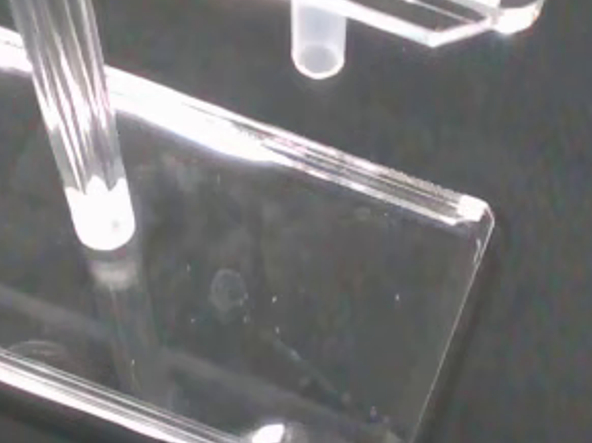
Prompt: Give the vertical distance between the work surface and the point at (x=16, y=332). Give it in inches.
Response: 0.0 in

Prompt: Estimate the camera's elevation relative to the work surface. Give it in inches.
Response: 12.2 in

